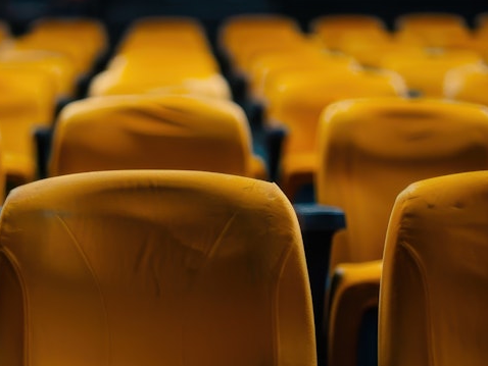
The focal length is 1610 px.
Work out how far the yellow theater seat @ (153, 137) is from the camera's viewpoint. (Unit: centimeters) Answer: 368.3 centimeters.
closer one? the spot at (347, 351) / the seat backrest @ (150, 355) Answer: The seat backrest @ (150, 355).
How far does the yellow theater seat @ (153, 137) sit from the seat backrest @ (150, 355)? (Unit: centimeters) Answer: 135.8 centimeters.
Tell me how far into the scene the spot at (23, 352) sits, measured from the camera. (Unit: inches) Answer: 92.3 inches.
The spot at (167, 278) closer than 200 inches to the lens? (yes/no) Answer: Yes.
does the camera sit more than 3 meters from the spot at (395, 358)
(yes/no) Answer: No.
